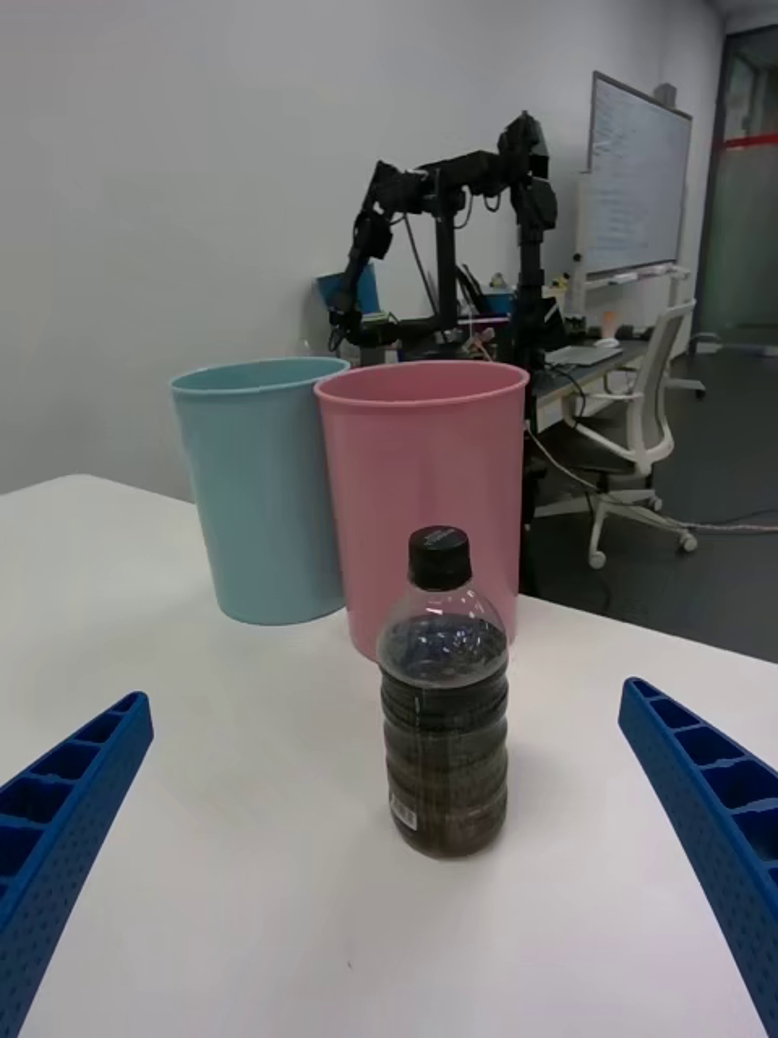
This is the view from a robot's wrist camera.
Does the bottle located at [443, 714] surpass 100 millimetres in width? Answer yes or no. no
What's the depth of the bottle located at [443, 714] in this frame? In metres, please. about 0.312 metres
